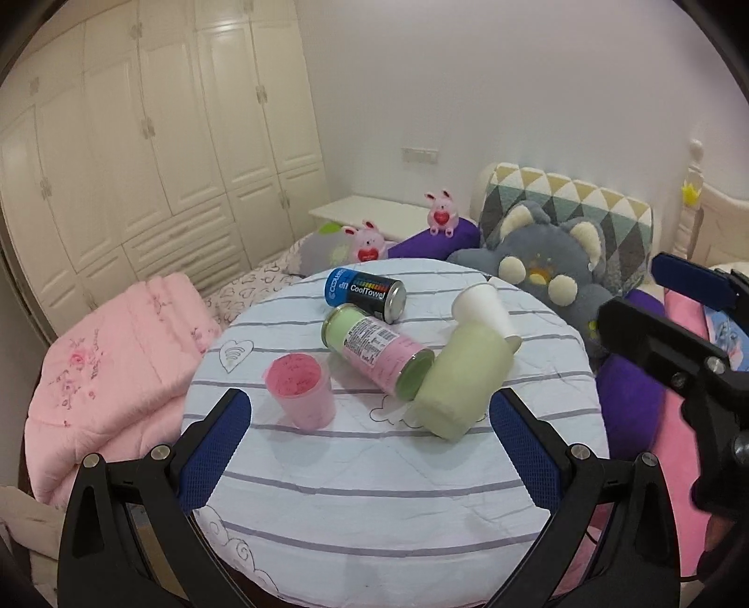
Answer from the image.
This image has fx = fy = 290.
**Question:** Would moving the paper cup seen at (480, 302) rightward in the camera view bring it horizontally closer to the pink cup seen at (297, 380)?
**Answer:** no

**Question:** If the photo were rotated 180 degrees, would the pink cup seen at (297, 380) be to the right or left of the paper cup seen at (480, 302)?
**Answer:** right

